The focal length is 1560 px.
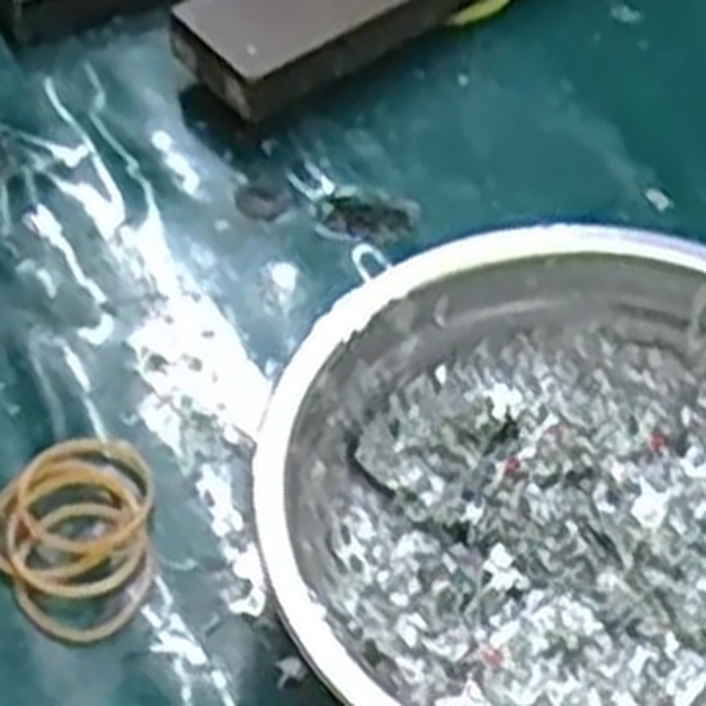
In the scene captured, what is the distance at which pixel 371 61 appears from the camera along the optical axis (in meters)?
0.407

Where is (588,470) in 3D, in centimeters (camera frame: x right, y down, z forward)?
(4.9, 2.5, 33.1)

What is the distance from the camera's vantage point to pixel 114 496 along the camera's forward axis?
12.96 inches

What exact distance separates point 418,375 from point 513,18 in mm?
139

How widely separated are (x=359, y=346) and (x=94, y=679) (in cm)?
8.5

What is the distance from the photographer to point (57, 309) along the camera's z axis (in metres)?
0.363

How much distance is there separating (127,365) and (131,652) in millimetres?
72

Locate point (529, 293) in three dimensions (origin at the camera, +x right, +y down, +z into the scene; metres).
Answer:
(0.037, -0.012, 0.331)

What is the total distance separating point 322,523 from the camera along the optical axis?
30.5cm

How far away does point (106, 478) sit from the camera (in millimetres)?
331

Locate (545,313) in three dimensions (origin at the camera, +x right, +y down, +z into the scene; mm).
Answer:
(41, -8, 333)

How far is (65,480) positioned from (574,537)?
108 millimetres

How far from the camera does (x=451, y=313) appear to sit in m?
0.328

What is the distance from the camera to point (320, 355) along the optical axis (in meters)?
0.311

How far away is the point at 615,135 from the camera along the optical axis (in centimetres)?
40.3

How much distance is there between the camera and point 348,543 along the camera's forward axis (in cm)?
31.0
